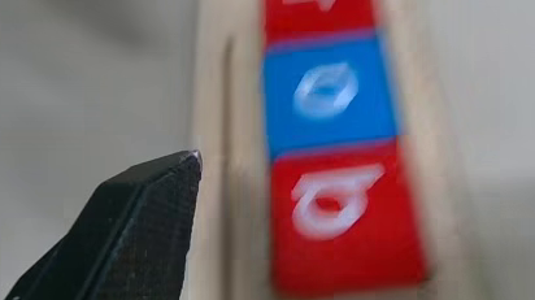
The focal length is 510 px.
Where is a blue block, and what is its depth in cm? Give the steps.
Pixel: (326, 88)
Edge pixels: (265, 104), (388, 83)
Size in the image = √((388 − 265)² + (104 − 83)²) = 125 px
Actual size ≈ 3.0 cm
Distance from the camera = focal length × actual size ÷ size in the image = 510 × 3.0 ÷ 125 = 12.2 cm
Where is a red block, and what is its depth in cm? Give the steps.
Pixel: (343, 217)
Edge pixels: (271, 232), (415, 210)
Size in the image = √((415 − 271)² + (232 − 210)²) = 146 px
Actual size ≈ 3.1 cm
Distance from the camera = focal length × actual size ÷ size in the image = 510 × 3.1 ÷ 146 = 10.8 cm
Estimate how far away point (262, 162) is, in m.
0.123
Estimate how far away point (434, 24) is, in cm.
14.6
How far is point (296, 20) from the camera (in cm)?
13.8
